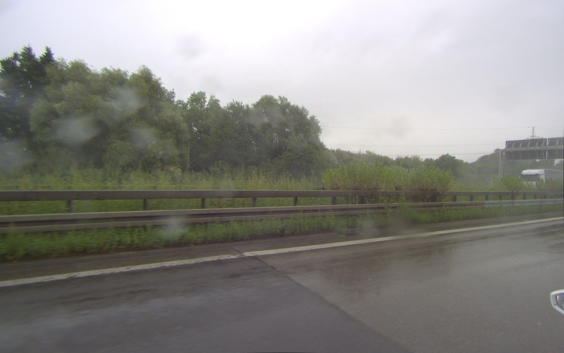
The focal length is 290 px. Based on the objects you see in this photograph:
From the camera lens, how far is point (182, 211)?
647 centimetres

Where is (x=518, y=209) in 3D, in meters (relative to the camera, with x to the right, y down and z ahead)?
(11.68, 1.49, 14.44)

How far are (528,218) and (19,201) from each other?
54.8 feet

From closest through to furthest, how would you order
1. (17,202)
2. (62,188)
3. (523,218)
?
(17,202) → (62,188) → (523,218)

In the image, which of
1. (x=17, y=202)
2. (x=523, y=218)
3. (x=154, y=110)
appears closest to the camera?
(x=17, y=202)

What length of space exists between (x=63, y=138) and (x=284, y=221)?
31.3 m

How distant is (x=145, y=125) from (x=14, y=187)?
26.5 metres

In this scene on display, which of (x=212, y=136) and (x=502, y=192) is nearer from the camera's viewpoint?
(x=502, y=192)

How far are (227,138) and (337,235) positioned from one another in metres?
29.5

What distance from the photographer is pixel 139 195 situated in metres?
6.18

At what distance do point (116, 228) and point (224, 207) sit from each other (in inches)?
88.8

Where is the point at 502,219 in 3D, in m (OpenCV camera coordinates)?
(8.52, 1.54, 11.29)

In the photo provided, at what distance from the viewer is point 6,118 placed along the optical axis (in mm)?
34564

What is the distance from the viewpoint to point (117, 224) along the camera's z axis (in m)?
5.83

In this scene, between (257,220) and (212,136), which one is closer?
(257,220)

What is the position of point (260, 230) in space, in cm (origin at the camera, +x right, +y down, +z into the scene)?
(-58, 123, 715)

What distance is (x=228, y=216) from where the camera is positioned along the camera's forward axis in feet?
22.8

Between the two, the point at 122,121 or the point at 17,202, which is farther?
the point at 122,121

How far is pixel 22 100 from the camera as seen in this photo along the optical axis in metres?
38.7

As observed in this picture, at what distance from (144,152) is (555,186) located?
34.3 m

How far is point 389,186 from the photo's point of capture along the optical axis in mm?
10461

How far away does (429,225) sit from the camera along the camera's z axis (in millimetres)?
10492

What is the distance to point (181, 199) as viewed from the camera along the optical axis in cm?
708
